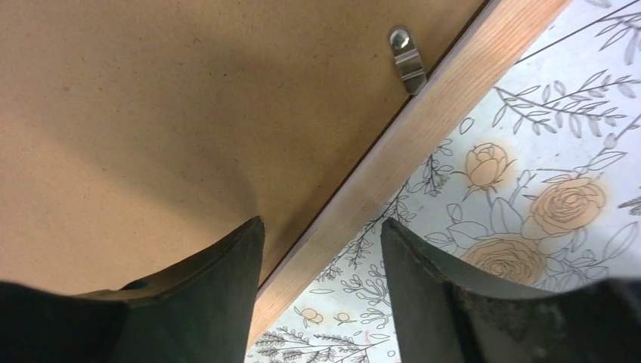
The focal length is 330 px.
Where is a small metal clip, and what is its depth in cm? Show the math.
Pixel: (408, 62)
Endpoints: (396, 26), (418, 92)
Apparent span = sqrt((418 - 396)^2 + (92 - 26)^2) = 70 px
Physical span ≈ 2.3 cm
Distance from the camera = focal length * physical span / apparent span = 330 * 2.3 / 70 = 10.8 cm
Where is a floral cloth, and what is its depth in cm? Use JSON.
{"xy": [519, 197], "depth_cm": 13.7}
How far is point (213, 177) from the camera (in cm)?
14.8
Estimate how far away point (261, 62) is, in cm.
12.0
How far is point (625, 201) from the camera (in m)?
0.131
